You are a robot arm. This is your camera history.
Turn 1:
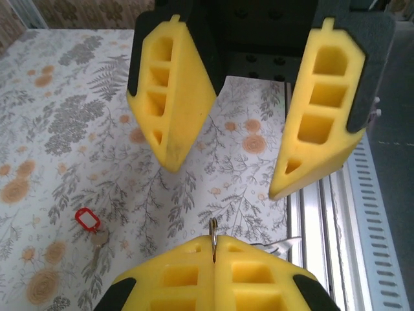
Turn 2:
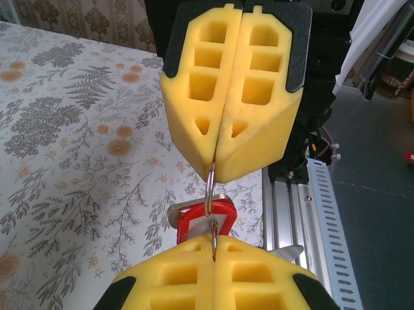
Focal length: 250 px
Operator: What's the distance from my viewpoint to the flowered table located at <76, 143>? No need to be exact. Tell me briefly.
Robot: The depth is 430 mm.
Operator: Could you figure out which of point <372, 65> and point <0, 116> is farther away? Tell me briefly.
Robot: I'd go with point <372, 65>.
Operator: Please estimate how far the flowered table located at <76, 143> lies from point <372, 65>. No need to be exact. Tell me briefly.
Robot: approx 739 mm
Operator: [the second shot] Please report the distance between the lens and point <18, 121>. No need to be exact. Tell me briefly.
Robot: I'd say 440 mm.
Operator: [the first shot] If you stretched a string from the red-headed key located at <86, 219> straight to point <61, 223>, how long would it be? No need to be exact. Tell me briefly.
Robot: It's about 40 mm.
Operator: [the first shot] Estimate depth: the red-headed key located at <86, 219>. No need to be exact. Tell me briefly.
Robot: 368 mm.
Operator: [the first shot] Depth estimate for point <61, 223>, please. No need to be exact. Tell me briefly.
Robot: It's about 371 mm away.
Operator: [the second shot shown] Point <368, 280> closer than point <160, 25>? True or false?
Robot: False.
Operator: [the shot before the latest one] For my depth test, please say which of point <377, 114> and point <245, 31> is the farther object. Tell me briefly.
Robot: Point <377, 114>, it's more distant.
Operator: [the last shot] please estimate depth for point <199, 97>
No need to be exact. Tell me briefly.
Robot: It's 97 mm away.
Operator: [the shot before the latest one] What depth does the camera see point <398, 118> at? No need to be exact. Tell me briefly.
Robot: About 432 mm.
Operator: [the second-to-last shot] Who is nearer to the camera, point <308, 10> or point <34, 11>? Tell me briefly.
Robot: The nearer one is point <308, 10>.
